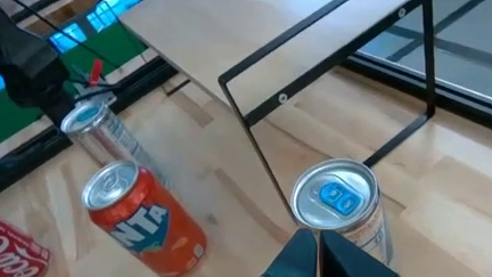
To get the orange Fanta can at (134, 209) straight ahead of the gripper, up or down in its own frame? down
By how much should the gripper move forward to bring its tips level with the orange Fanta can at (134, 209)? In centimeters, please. 18.5 centimeters
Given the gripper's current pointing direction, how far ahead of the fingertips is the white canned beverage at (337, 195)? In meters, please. 0.102 meters
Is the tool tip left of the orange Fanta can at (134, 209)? no
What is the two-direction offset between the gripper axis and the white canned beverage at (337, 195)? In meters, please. 0.017 meters right, 0.025 meters down
